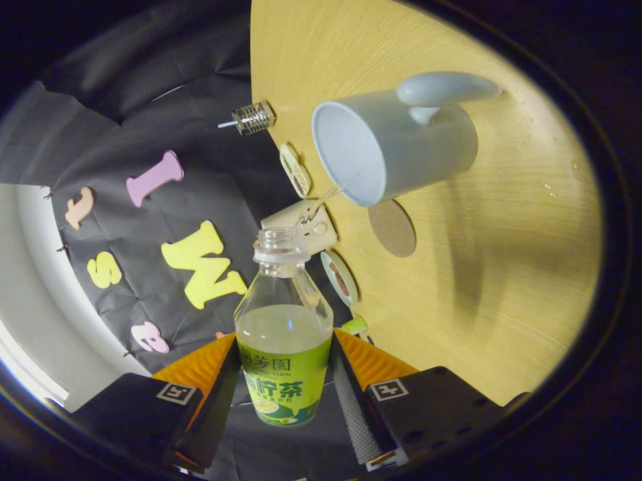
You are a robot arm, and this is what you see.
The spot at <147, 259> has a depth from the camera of 27.5 inches.
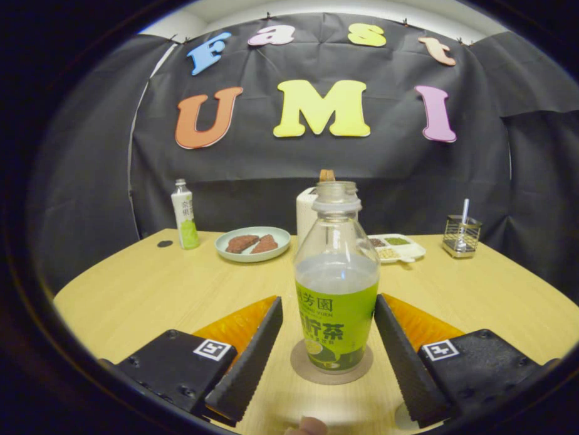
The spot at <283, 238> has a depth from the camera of 22.5 inches.
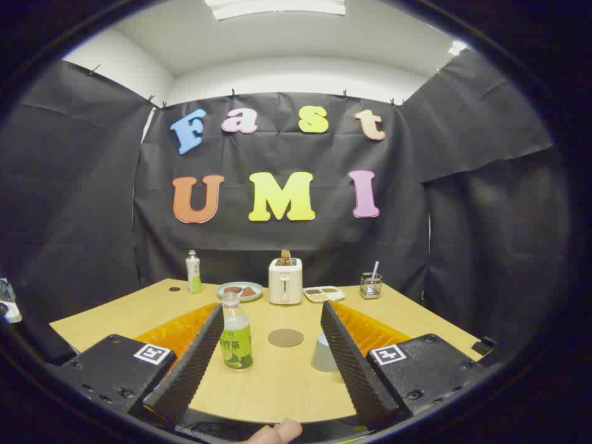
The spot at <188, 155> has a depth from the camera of 40.1 inches.
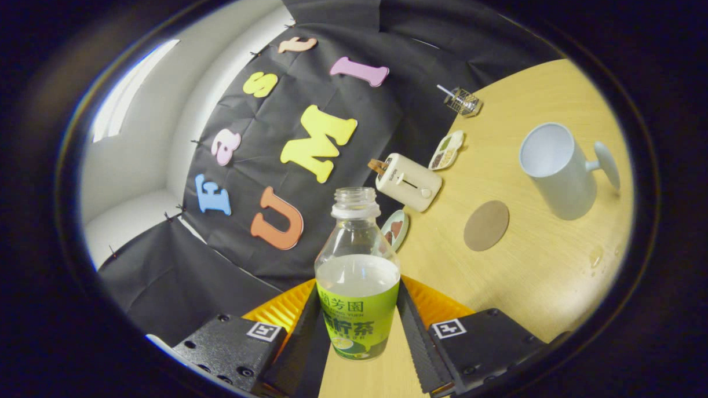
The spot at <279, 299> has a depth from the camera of 3.8 inches.
